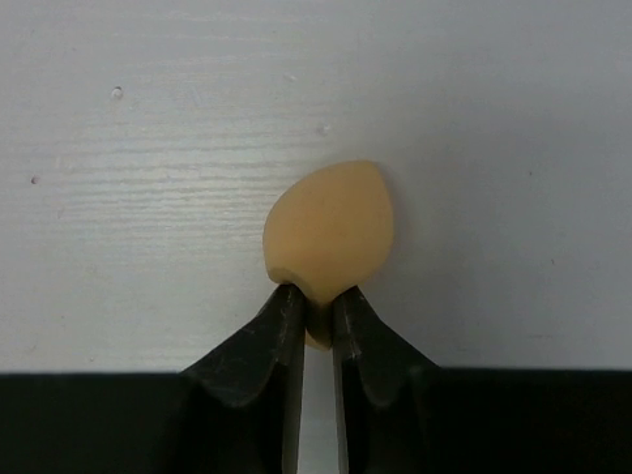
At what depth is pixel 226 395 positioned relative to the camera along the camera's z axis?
68mm

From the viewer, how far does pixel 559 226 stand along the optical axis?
15.6 centimetres

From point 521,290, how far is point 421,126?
5.9cm

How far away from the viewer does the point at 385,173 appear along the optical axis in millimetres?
157

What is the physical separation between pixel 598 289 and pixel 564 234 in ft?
0.066

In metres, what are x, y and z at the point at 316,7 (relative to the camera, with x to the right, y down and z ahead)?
(0.000, -0.070, 0.154)

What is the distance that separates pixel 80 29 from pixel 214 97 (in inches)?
1.86

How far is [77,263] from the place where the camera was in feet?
0.532

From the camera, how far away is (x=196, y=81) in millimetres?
157

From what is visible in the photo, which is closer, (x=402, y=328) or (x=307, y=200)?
(x=307, y=200)

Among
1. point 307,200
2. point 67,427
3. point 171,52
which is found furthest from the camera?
point 171,52

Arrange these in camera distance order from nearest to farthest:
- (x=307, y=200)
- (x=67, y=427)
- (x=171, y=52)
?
1. (x=67, y=427)
2. (x=307, y=200)
3. (x=171, y=52)

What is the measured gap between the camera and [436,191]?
6.17 inches

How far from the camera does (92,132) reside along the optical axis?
0.159 m

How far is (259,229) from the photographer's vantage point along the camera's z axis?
6.28 inches

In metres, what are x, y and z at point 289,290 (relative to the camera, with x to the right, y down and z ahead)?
(-0.007, 0.013, 0.129)

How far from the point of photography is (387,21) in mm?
153

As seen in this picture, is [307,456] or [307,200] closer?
[307,200]

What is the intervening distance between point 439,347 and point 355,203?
58mm

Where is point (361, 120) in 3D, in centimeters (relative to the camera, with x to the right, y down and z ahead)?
(1.4, -3.5, 15.6)

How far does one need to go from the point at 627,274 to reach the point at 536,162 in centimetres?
4.5

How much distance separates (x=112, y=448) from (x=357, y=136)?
13.4cm
